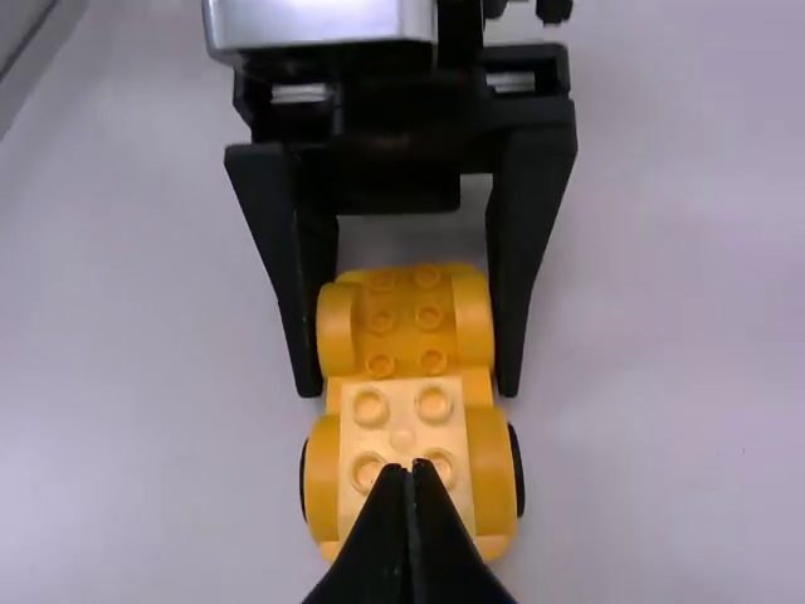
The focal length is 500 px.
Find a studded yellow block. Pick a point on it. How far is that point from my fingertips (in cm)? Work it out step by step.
Where the fingertips would meet: pixel (407, 488), depth ≈ 9.5 cm
Studded yellow block: pixel (406, 340), depth ≈ 15.1 cm
Forward = object depth − fingertip depth = 15.1 − 9.5 = 5.6 cm
Right of the fingertips ≈ 0.0 cm
Down from the fingertips ≈ -2.5 cm
Total distance = √(forward² + right² + down²) = √(5.6² + 0.0² + (-2.5)²) = 6.1 cm
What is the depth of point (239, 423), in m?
0.17
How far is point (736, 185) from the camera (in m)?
0.21
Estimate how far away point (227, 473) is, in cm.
16.5
